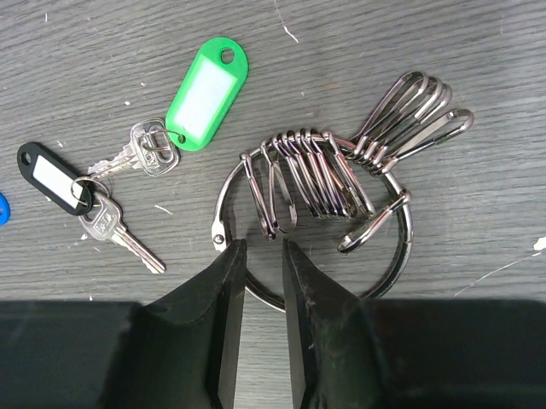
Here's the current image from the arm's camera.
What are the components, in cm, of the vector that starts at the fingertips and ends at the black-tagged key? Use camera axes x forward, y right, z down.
(1.7, -11.0, -3.7)
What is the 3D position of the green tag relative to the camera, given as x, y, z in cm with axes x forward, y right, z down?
(13.5, -2.2, -5.1)
